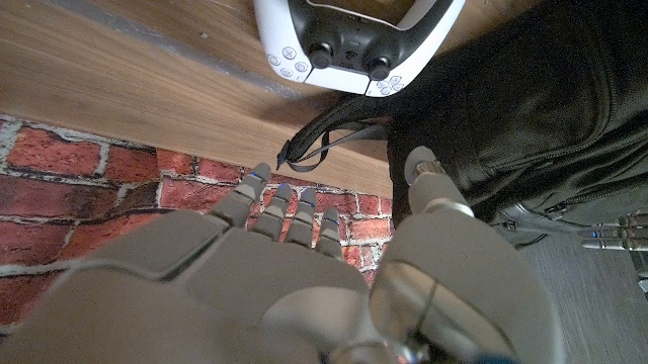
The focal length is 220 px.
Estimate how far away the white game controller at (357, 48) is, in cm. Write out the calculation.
Actual span ≈ 14.1 cm
Edges: (264, 48), (436, 48)
Apparent span = 436 - 264 = 172 px
Depth = focal length * actual span / apparent span = 220 * 14.1 / 172 = 18.0 cm
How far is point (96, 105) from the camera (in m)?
0.31
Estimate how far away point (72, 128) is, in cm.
36.2
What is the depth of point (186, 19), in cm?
20.2
